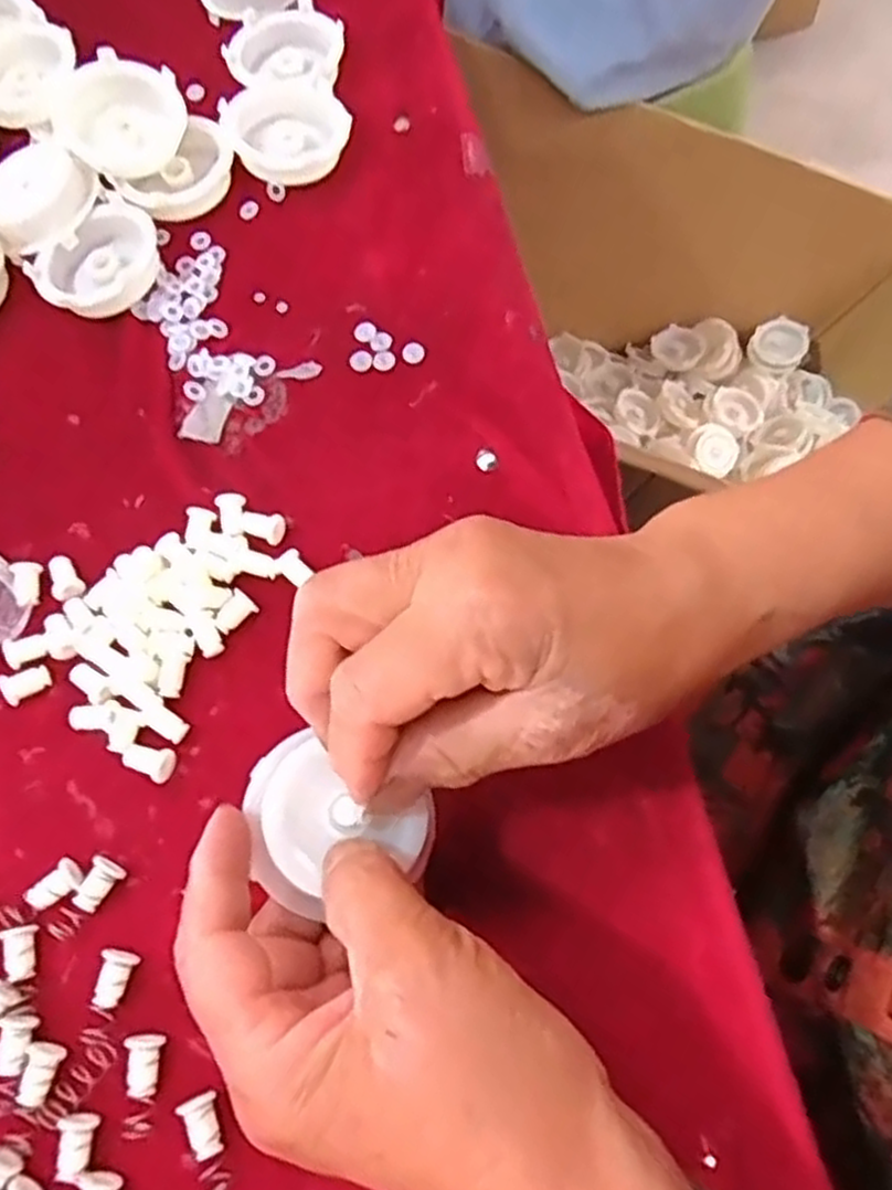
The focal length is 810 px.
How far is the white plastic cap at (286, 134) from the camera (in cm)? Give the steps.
Edges: (220, 122), (352, 122)
Physical size ≈ 6.5 cm
Size in the image = 352 - 220 = 132 px
Depth = focal length × physical size / size in the image = 810 × 6.5 / 132 = 39.9 cm
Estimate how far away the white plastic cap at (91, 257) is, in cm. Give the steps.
Edges: (44, 300), (149, 215)
Physical size ≈ 6.2 cm
Size in the image = √((149 - 44)² + (300 - 215)²) = 135 px
Depth = focal length × physical size / size in the image = 810 × 6.2 / 135 = 37.2 cm
